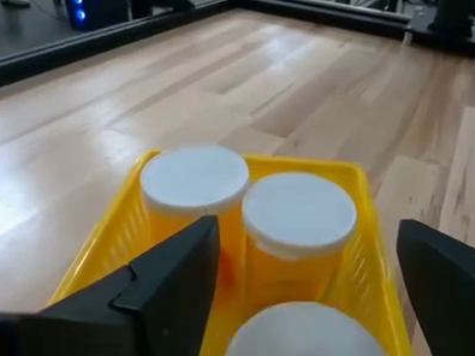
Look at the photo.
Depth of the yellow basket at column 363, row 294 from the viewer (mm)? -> The camera is 149 millimeters from the yellow basket at column 363, row 294.
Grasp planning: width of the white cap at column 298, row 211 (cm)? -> Close to 4.4 centimeters.
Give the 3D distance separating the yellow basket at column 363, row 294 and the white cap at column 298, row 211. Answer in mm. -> The distance is about 40 millimeters.
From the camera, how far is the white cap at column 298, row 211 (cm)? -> 15.5 centimeters.
